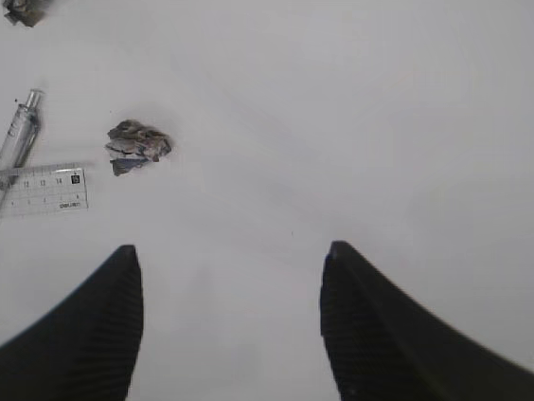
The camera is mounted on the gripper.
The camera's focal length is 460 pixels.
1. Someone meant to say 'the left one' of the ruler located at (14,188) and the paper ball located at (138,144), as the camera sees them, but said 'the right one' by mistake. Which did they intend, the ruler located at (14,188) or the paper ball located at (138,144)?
The ruler
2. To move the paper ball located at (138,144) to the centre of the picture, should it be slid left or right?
Right
